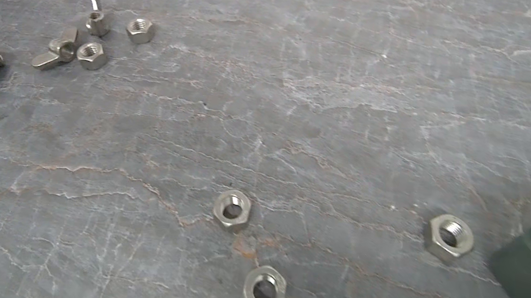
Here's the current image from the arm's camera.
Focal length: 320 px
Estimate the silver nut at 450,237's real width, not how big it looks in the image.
roughly 2.9 cm
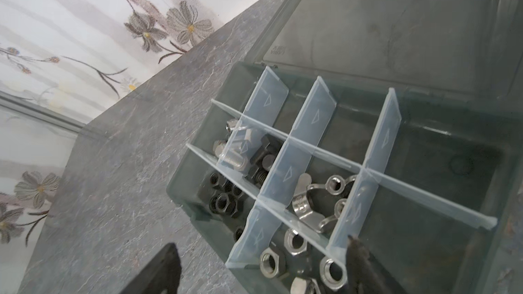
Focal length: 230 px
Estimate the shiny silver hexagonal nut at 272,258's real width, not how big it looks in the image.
roughly 2.6 cm
